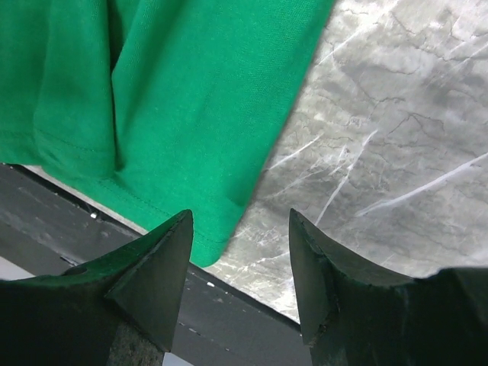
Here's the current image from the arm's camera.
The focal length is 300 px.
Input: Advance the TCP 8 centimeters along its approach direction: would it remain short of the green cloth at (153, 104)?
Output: No.
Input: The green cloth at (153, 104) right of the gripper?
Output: No.
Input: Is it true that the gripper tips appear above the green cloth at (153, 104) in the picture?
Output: No.
